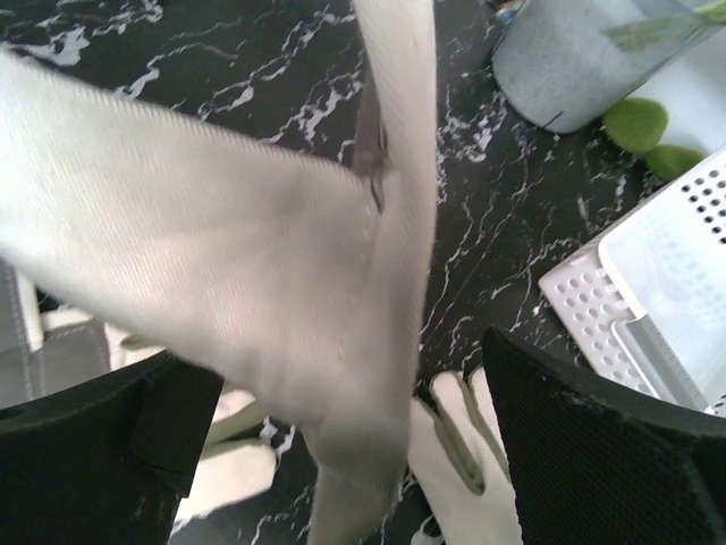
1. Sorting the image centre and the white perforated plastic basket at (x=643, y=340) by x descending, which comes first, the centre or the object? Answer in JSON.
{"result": "the object"}
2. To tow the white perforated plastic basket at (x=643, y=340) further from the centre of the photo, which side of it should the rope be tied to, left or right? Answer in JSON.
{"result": "right"}
